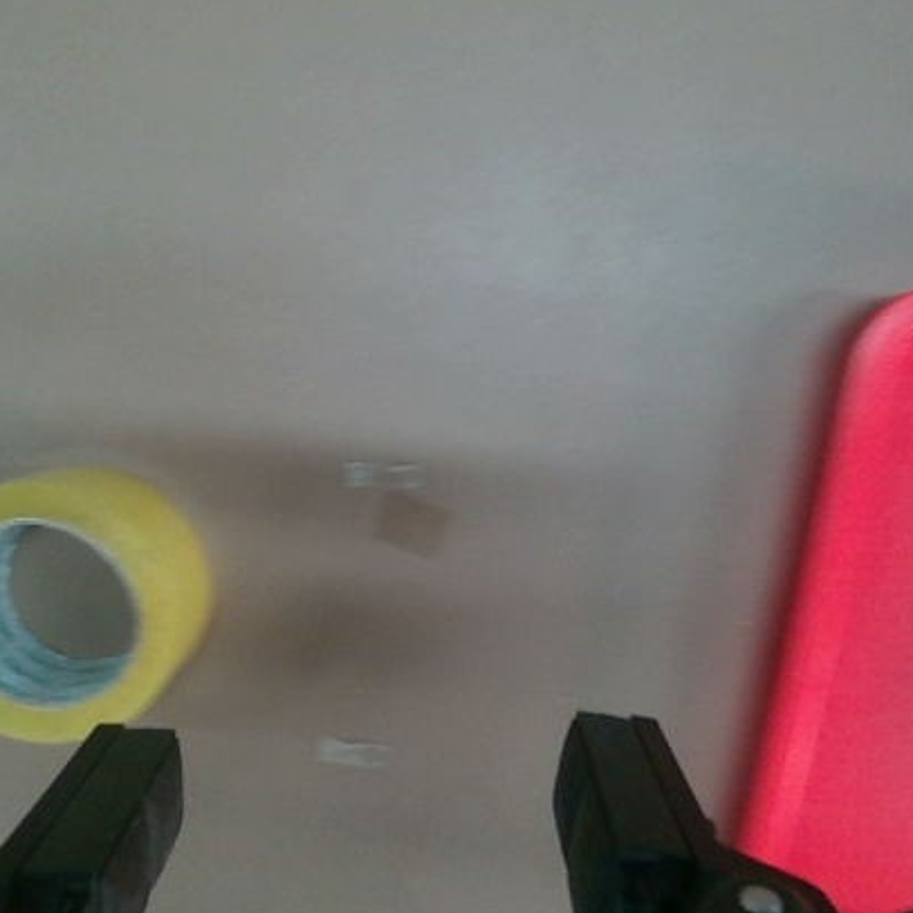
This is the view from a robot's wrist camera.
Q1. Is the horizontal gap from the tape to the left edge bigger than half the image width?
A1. No.

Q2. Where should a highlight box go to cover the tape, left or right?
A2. Left.

